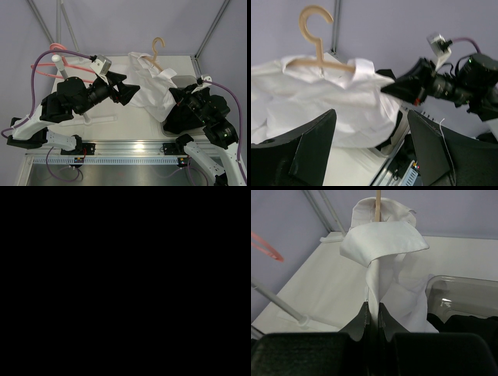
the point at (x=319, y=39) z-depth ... 34.5 centimetres
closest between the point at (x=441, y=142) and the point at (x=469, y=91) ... the point at (x=441, y=142)
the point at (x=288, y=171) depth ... 6.6 centimetres
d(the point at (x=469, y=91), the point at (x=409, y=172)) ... 46.7 centimetres
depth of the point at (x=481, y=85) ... 29.4 centimetres
